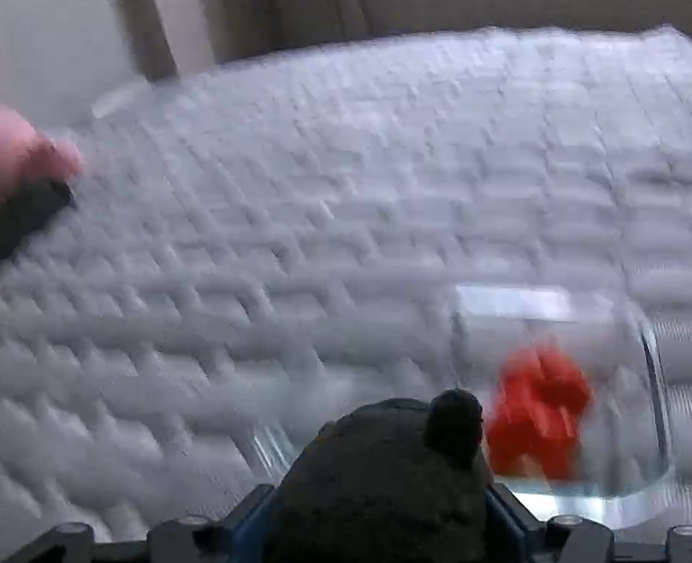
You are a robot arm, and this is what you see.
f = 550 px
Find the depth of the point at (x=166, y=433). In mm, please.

Its depth is about 297 millimeters.

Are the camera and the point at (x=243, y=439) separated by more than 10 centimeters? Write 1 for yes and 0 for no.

1

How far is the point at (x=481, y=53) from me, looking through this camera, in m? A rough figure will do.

Somewhere near 0.89 meters.

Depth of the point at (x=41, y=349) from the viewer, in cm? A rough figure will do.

About 39 centimeters from the camera.

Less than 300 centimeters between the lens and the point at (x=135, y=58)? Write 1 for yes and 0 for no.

1

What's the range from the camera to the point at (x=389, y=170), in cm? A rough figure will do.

Around 53 centimeters.

